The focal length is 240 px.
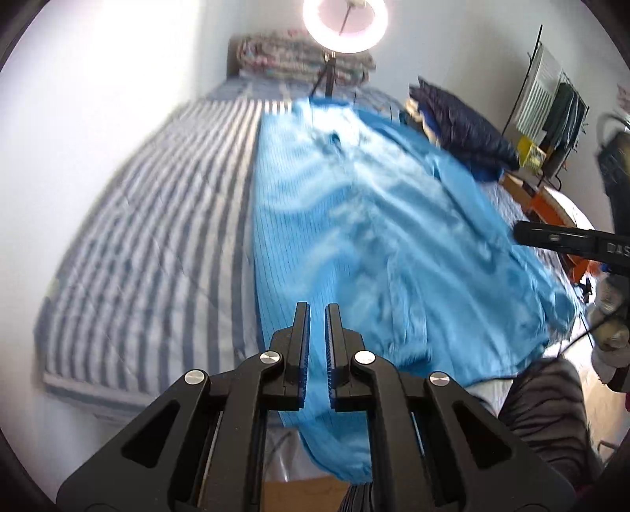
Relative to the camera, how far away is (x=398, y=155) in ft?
1.546

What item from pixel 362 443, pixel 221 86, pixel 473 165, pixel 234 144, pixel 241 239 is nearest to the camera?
pixel 362 443

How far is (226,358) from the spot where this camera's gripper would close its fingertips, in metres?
0.087

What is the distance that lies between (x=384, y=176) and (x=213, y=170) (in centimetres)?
26.3

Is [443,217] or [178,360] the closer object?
[178,360]

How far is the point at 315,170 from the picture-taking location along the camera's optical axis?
0.344 m

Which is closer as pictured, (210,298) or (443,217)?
(210,298)

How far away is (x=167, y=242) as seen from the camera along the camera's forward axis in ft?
0.729

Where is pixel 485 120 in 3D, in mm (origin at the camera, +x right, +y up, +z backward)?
(520, 399, -530)

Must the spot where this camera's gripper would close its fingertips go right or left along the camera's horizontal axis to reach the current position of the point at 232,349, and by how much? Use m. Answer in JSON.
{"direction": "left", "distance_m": 0.063}

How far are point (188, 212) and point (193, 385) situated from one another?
0.242m

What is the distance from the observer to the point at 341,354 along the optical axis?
81 millimetres

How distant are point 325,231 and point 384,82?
1.782m

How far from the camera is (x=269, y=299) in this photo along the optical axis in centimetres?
19.2

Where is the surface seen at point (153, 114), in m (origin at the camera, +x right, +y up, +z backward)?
(-0.354, 0.298, -0.382)

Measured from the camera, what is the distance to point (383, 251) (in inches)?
9.96

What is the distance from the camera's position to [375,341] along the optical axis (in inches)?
7.18

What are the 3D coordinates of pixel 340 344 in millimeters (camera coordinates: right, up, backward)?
(9, -35, -87)

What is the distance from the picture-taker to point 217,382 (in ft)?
0.216

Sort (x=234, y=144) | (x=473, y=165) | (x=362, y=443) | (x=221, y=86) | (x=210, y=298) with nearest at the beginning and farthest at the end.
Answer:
(x=362, y=443)
(x=210, y=298)
(x=234, y=144)
(x=473, y=165)
(x=221, y=86)

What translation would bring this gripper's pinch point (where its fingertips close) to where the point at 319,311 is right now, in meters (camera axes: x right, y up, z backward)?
(0.003, -0.014, -0.063)

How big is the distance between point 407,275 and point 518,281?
7.38 inches

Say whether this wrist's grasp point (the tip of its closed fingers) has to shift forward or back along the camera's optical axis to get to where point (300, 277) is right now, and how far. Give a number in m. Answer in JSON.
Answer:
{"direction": "forward", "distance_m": 0.084}

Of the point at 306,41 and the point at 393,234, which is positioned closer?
the point at 393,234

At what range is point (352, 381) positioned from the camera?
0.071 meters

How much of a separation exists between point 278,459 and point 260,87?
1.139 meters

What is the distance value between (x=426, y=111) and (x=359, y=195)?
1.411 feet
